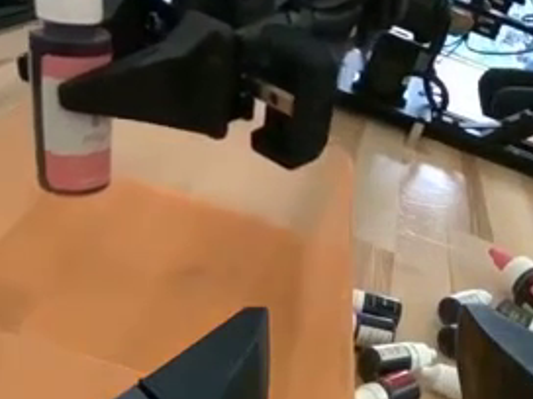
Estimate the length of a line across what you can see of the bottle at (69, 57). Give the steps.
Physical size ~ 3.4 cm
Edge pixels: (30, 57), (110, 57)
Apparent size = 110 - 30 = 80 px
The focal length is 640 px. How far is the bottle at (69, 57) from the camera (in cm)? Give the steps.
Depth = focal length * physical size / apparent size = 640 * 3.4 / 80 = 27.2 cm
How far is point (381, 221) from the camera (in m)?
0.51
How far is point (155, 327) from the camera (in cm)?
32.1
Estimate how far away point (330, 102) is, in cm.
29.8
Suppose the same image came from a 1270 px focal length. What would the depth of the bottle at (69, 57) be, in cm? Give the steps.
Depth = focal length * physical size / apparent size = 1270 * 3.4 / 80 = 54.0 cm
